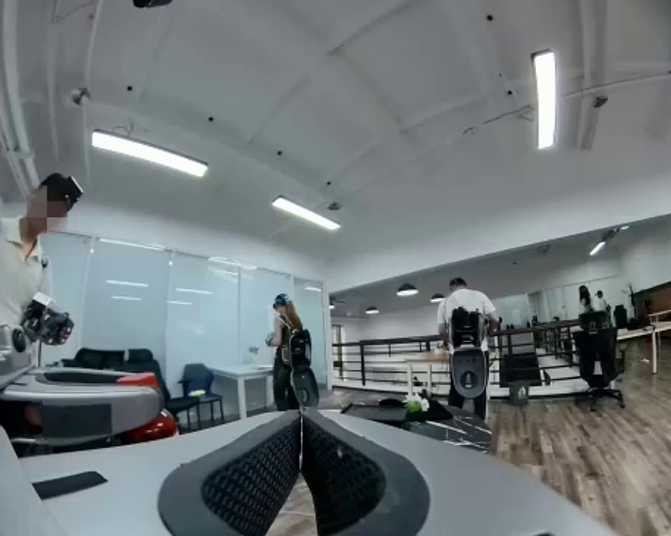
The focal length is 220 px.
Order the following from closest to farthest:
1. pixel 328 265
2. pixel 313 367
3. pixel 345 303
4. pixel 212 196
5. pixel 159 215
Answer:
pixel 159 215
pixel 212 196
pixel 313 367
pixel 328 265
pixel 345 303

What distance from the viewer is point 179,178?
283.0 centimetres

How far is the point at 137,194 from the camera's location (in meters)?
2.419

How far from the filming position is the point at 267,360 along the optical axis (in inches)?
126.55

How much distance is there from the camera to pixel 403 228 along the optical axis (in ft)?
13.270

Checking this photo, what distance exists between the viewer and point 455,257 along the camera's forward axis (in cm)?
337.4

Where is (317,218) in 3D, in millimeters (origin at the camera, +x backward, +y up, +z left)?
(-3210, 726, 245)

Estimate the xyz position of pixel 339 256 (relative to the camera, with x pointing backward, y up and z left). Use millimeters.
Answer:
(-4878, 259, -100)

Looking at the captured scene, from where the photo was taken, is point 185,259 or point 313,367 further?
point 313,367

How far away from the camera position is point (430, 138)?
2971 mm

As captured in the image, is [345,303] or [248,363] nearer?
[248,363]

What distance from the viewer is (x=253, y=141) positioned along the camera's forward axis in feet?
9.083

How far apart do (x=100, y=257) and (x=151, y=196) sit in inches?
46.72

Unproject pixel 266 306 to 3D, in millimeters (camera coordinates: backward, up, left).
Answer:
(-3531, -626, 1148)

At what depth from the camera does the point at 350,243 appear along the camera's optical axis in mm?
4752

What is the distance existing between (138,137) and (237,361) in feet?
11.096

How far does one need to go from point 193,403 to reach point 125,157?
3.291 metres

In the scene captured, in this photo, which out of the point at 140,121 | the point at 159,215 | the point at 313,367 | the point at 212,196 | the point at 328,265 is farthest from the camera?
the point at 328,265

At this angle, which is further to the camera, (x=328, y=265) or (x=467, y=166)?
(x=328, y=265)

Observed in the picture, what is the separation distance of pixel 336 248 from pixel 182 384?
153.84 inches

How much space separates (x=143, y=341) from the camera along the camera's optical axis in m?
1.976

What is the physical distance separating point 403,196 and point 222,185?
3161 millimetres

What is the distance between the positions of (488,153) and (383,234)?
2.243m
